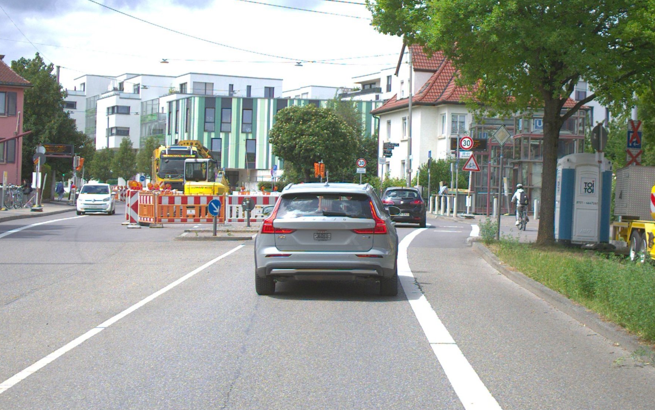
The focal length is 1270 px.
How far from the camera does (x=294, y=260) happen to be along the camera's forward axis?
15376 mm

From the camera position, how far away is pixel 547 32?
999 inches

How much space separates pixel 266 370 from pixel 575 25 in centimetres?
1803

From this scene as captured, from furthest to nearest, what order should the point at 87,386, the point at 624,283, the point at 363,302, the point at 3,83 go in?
the point at 3,83 → the point at 363,302 → the point at 624,283 → the point at 87,386

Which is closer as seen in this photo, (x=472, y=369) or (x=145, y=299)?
(x=472, y=369)

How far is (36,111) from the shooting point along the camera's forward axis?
78.7 m

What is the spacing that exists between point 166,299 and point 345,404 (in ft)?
24.4

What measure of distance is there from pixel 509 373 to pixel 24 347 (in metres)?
4.33

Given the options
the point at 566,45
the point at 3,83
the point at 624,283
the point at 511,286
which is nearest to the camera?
the point at 624,283

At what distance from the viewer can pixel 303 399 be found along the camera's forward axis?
29.2 ft

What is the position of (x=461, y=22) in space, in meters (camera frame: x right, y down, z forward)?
(2.71, -3.67, 25.68)

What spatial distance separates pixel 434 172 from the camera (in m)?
78.2

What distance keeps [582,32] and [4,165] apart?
5802 centimetres

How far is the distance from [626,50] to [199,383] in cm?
2166

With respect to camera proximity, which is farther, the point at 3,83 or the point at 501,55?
the point at 3,83

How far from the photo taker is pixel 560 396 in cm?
906

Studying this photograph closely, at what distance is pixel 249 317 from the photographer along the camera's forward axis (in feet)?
46.3

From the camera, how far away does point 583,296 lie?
603 inches

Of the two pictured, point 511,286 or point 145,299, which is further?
point 511,286

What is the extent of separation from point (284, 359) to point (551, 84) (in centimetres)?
1742

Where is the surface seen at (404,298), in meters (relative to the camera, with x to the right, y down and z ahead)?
(0.98, 1.17, 16.12)

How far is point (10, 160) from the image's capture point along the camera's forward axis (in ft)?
256

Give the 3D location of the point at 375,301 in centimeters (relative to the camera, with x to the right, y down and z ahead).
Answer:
(60, 121, 1604)
